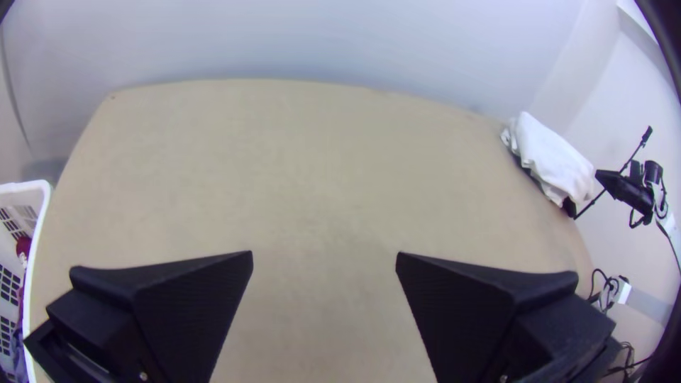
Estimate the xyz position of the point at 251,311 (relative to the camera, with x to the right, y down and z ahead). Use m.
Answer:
(-0.063, 0.101, 0.191)

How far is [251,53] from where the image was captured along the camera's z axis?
409mm

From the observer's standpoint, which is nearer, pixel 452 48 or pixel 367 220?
pixel 367 220

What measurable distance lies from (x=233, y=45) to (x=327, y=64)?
0.205 metres

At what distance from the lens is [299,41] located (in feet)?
1.373

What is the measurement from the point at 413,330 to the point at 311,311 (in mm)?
107

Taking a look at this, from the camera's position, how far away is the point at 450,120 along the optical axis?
1.721 ft

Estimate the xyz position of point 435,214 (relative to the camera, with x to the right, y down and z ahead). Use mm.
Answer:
(155, 25, 314)

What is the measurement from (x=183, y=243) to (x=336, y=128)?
277mm

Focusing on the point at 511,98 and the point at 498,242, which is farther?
the point at 511,98

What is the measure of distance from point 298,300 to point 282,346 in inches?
1.81

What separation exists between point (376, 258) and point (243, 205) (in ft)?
0.503

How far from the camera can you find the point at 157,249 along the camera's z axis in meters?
0.198

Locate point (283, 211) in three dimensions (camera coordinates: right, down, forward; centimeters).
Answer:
(-4.3, 1.6, 26.2)

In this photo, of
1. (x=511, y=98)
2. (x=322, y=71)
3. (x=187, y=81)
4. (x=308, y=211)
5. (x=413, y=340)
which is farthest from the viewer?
(x=511, y=98)

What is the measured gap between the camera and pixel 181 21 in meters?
0.304

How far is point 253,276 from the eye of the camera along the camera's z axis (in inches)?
8.30

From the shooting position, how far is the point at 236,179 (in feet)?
0.895

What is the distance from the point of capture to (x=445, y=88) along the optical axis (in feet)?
2.014

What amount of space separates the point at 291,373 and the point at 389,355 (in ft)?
0.306

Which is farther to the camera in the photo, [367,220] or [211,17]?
[211,17]

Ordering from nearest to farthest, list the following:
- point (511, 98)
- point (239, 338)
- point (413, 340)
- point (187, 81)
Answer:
point (239, 338)
point (413, 340)
point (187, 81)
point (511, 98)

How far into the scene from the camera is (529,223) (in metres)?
0.371
